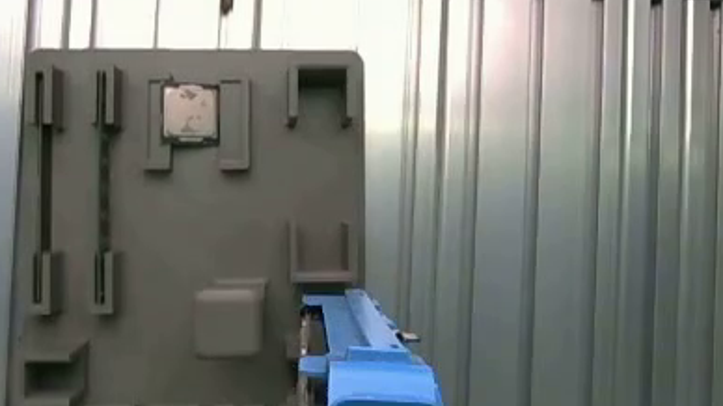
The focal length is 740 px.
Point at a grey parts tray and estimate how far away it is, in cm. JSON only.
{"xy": [192, 179], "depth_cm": 44.7}
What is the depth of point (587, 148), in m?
0.469
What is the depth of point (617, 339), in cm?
46.5
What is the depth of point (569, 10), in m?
0.472
